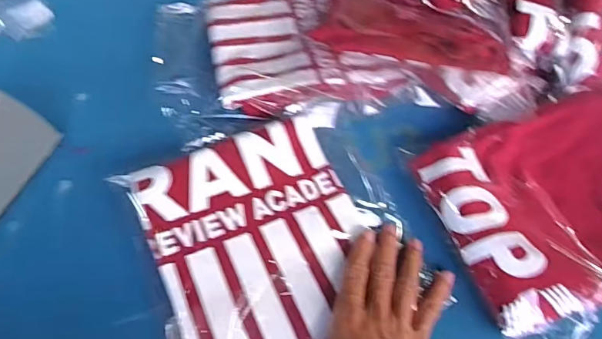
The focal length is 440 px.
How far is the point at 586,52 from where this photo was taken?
462mm

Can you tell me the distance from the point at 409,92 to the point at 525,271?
0.753 feet

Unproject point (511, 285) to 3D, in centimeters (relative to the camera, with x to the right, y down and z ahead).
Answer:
(18.1, 10.0, 37.0)

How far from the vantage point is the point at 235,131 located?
18.03 inches

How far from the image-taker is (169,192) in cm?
41.3

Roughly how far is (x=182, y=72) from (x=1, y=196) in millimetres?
224

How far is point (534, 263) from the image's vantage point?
0.373m

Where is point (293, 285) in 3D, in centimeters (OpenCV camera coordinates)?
(-0.6, 10.0, 37.3)

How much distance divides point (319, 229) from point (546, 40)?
0.316m

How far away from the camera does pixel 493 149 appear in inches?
17.99

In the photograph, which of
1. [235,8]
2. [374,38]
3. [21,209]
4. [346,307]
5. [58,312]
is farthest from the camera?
[235,8]

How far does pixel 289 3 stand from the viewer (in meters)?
0.583

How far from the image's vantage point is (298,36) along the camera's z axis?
0.532 m

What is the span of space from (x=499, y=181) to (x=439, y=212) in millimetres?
73

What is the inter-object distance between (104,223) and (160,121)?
12.2 centimetres

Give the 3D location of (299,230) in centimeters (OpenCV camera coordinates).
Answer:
(-0.2, 5.7, 40.4)

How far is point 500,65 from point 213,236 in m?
0.339

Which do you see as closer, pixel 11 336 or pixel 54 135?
pixel 11 336

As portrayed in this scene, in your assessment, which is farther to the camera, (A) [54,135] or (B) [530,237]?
(A) [54,135]

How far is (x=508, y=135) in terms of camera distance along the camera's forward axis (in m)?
0.455

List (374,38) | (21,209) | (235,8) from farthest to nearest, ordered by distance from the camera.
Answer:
(235,8) → (374,38) → (21,209)

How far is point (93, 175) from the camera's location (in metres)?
0.448
